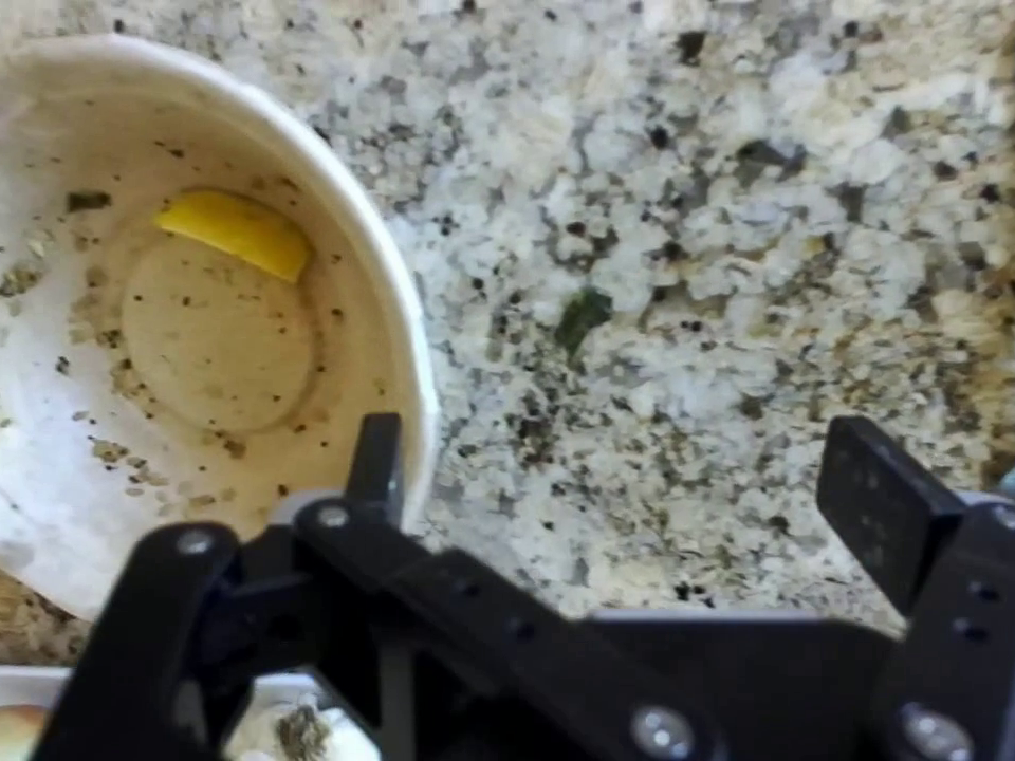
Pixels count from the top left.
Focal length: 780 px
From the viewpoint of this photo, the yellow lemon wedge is 27.7 centimetres away.
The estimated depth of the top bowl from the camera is 32.2 centimetres.
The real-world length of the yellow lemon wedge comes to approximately 5.3 centimetres.
